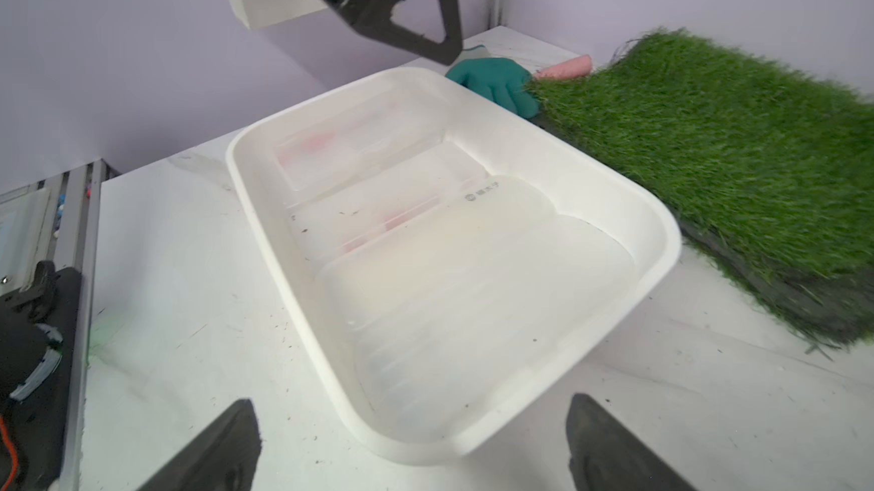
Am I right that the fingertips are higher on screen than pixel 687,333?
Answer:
No.
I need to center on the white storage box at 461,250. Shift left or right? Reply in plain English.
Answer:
Right, as far as I can tell.
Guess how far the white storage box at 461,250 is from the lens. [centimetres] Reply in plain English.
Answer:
Maybe 28.6 cm.
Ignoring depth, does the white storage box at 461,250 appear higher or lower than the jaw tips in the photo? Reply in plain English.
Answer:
The white storage box at 461,250 is higher in the photo.
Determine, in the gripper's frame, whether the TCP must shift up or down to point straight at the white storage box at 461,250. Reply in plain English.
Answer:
It's down in the gripper's frame.
